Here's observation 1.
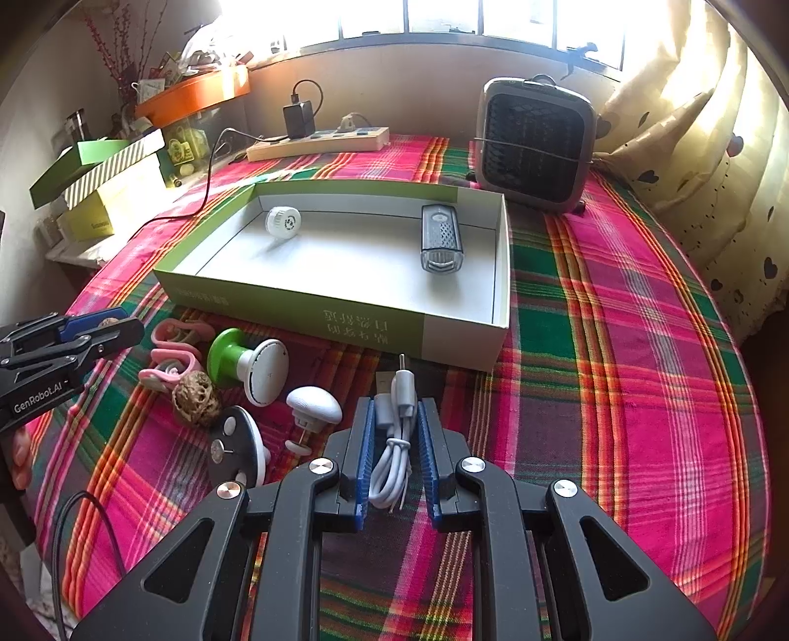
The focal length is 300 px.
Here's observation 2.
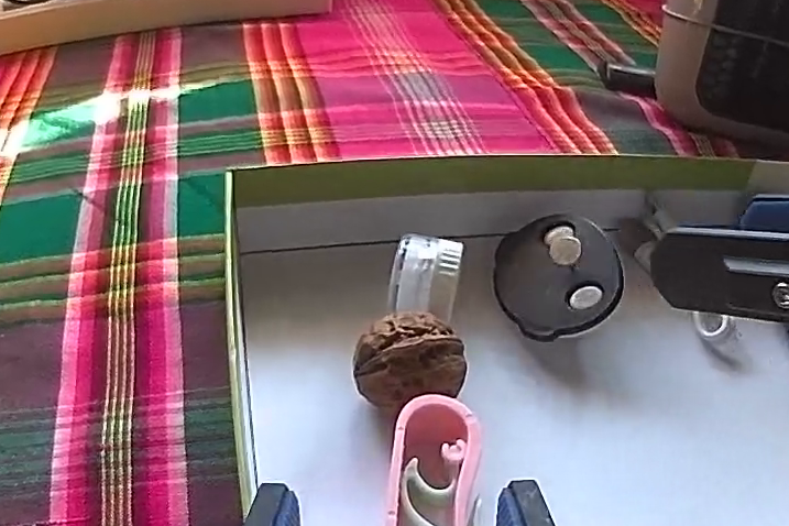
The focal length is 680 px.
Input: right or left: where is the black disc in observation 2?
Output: right
